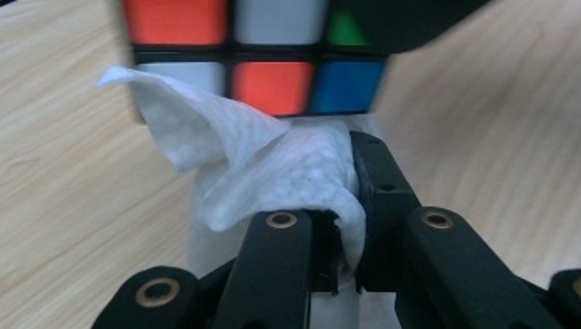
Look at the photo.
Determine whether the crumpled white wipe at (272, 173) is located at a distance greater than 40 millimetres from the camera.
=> Yes
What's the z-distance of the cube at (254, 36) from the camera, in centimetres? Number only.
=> 6.9
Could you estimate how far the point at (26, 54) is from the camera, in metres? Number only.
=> 0.253
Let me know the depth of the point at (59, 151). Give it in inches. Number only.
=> 7.6
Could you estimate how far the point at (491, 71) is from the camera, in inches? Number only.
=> 7.8
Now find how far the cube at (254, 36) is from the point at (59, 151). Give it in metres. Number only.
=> 0.168
